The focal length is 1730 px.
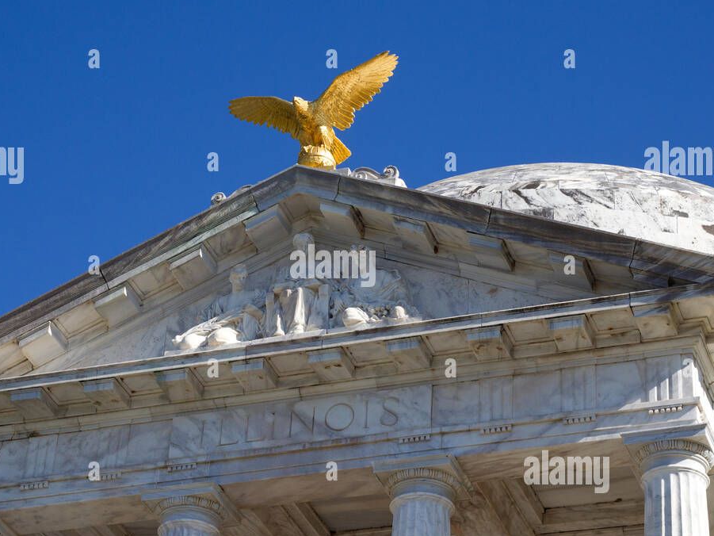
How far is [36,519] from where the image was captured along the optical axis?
29.3 meters

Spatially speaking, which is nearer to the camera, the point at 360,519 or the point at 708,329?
the point at 708,329

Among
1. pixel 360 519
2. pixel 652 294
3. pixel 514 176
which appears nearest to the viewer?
pixel 652 294

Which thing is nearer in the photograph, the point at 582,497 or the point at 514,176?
the point at 582,497

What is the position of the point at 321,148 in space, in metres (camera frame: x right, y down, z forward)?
(-0.63, -2.10, 30.51)

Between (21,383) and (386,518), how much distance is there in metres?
7.07

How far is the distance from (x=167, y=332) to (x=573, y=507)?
7.88m

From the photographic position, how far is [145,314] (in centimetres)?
3028

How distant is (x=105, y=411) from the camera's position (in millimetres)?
29353

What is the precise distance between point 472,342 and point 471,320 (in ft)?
1.21

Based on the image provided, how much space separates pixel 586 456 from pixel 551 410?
884mm

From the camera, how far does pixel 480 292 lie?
28.1 meters

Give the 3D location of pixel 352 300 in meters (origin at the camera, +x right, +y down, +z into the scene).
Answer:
(-0.08, 0.53, 28.78)

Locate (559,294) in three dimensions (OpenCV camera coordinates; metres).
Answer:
(3.21, 0.42, 27.48)

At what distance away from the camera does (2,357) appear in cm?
3006

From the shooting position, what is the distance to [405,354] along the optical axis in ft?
90.0

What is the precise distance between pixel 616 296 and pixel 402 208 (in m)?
4.13

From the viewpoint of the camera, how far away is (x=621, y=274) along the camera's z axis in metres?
27.0

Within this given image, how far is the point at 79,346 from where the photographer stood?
30350 millimetres

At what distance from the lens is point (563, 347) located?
1065 inches

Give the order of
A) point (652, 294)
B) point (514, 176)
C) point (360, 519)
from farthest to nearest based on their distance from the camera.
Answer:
point (514, 176) → point (360, 519) → point (652, 294)

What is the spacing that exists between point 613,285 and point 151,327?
823 centimetres
